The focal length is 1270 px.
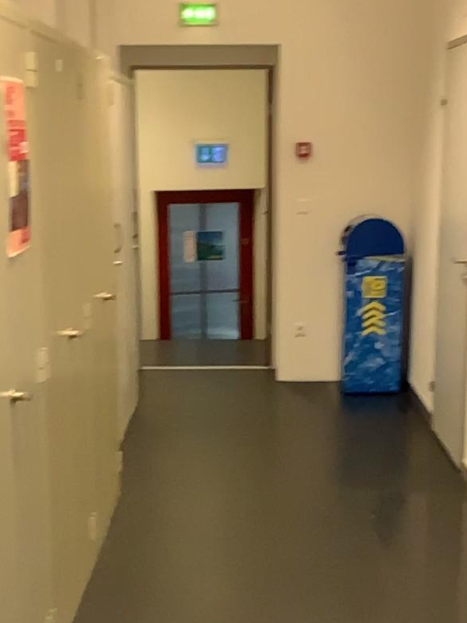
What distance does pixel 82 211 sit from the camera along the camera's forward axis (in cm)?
466

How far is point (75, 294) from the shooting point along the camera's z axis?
448 cm

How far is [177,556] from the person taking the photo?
4818 millimetres

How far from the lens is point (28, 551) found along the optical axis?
3.47m

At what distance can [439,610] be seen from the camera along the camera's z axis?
4.24 metres

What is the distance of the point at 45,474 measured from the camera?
3.80m

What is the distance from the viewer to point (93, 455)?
4.96 metres
